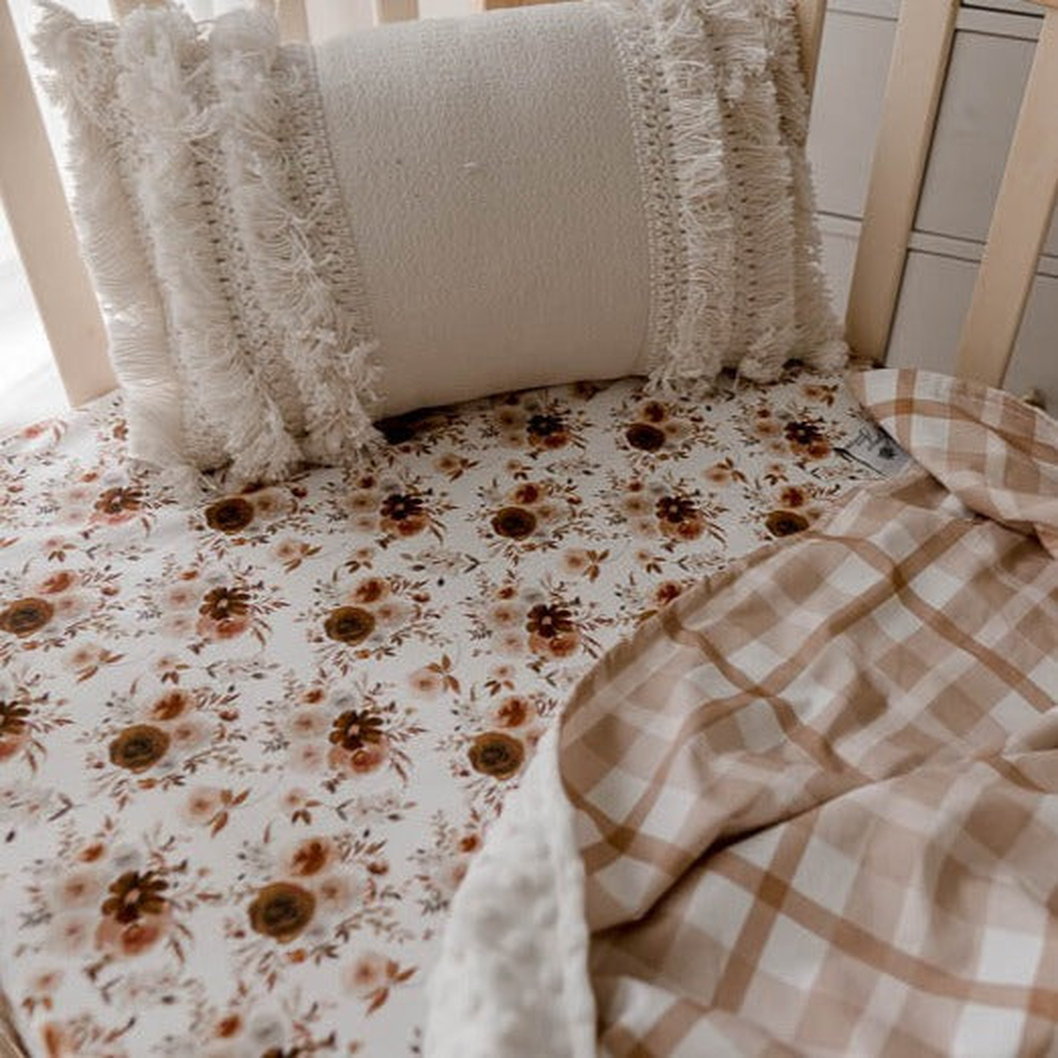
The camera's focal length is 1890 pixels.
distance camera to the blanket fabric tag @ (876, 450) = 1.35 meters
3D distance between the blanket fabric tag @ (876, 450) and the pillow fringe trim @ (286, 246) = 0.44 meters
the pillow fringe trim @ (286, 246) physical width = 0.04 meters
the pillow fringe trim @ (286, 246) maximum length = 0.30 meters
